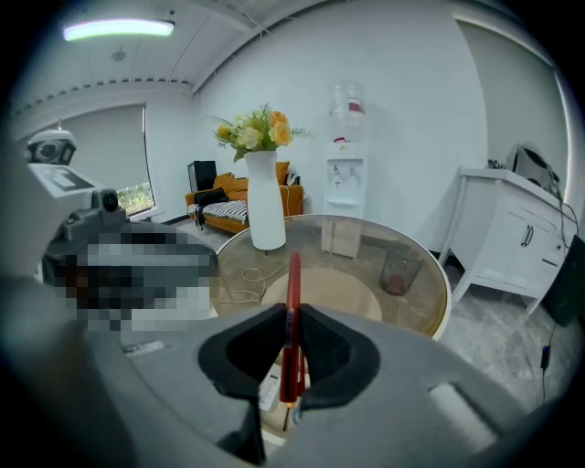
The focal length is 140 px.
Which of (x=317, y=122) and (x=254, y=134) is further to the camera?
(x=317, y=122)

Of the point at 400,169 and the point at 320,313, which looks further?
the point at 400,169

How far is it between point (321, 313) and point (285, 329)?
33mm

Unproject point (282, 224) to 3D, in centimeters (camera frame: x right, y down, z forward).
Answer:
(-2.7, -2.8, 36.2)

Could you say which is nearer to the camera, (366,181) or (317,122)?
(366,181)

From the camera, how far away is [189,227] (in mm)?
1985

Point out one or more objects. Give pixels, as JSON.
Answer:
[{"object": "red pen", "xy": [294, 274]}]

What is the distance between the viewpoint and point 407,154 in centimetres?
78.2

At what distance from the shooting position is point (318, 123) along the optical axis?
1057 mm

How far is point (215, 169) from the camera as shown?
2169 millimetres

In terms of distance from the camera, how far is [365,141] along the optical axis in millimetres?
804

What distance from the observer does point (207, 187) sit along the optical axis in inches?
84.58

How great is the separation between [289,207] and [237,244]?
0.93 metres

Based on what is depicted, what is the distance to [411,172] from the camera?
808 millimetres

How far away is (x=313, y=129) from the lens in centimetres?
110.0

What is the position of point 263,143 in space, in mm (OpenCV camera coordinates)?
(-61, -190, 252)

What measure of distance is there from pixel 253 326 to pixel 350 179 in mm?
991

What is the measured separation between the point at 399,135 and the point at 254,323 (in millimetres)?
1348
